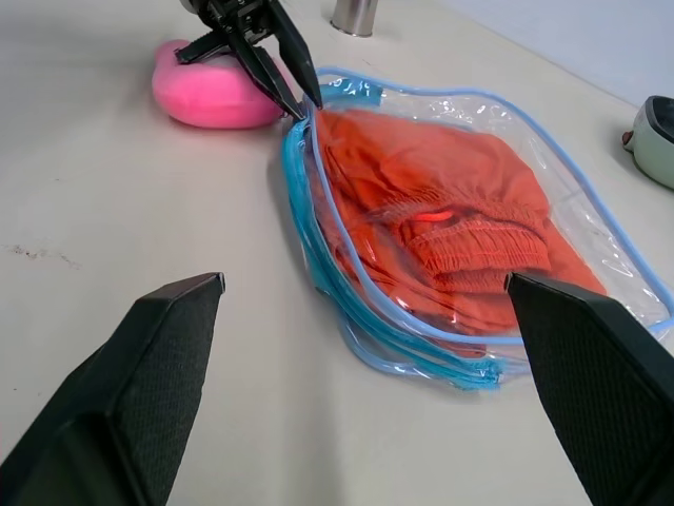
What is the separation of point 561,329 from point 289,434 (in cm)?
12.2

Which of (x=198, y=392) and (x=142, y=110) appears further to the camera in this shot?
(x=142, y=110)

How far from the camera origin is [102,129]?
0.277 m

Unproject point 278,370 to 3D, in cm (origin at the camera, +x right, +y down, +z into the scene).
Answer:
(-2.4, 5.3, 18.5)

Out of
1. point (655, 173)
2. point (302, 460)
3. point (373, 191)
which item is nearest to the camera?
point (302, 460)

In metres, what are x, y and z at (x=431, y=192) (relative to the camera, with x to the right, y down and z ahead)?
(0.058, -0.035, 0.242)

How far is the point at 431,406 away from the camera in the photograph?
0.618 feet

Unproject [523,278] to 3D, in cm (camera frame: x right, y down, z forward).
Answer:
(4.4, 0.6, 9.5)

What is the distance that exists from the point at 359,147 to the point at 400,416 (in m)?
0.160

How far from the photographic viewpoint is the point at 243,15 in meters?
0.264

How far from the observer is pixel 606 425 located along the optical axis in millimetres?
65

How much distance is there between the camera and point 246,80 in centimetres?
27.4

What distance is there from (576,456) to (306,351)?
0.439 feet

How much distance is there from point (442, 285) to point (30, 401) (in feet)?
0.576

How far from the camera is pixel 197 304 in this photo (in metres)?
0.084

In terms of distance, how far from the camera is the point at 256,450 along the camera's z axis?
160 millimetres

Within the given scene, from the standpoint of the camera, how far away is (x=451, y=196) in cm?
24.1

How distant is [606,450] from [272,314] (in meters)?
0.157

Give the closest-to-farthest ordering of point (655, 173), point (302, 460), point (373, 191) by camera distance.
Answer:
point (302, 460) → point (373, 191) → point (655, 173)

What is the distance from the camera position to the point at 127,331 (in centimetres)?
6.6

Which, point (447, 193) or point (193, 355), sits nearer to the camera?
point (193, 355)

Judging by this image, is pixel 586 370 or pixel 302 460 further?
pixel 302 460
